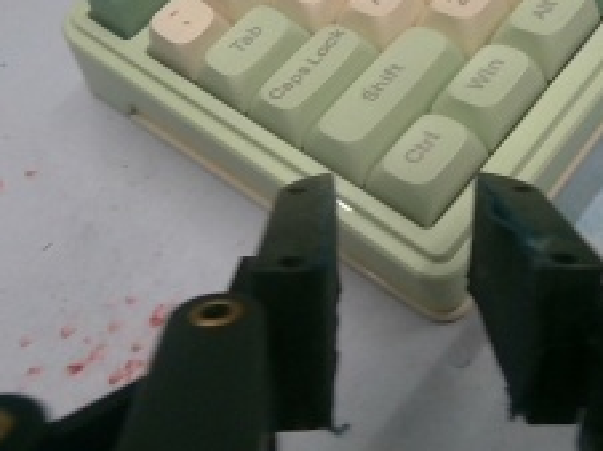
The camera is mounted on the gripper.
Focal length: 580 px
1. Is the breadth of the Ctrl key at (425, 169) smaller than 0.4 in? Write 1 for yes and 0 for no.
0
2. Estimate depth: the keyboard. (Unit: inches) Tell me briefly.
The keyboard appears at a camera distance of 5 in.
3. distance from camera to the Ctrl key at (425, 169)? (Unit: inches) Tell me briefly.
The Ctrl key at (425, 169) has a depth from the camera of 5 in.
